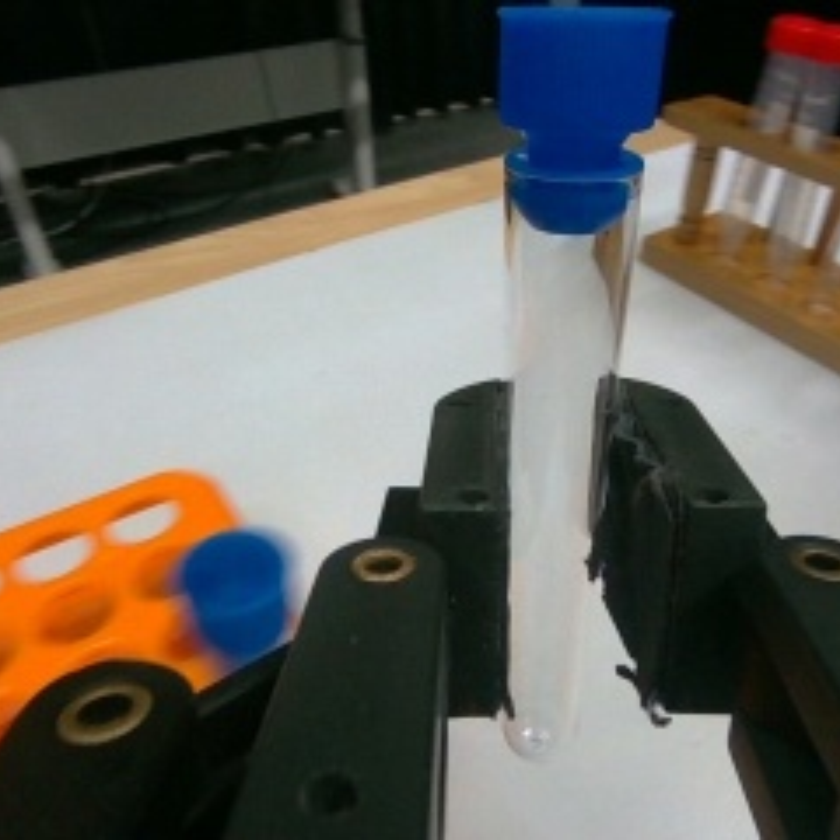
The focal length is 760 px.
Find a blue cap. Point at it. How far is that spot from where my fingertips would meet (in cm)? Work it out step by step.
Where the fingertips would meet: at (551, 472), depth ≈ 11.4 cm
Blue cap: at (232, 575), depth ≈ 10.7 cm
Ahead = object depth - fingertip depth = 10.7 - 11.4 = -0.7 cm
Right of the fingertips ≈ -4.5 cm
Down from the fingertips ≈ 1.4 cm
Total distance = √(ahead² + right² + down²) = √((-0.7)² + (-4.5)² + 1.4²) = 4.8 cm
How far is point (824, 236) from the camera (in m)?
0.39
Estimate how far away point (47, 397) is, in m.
0.32
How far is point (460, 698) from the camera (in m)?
0.09
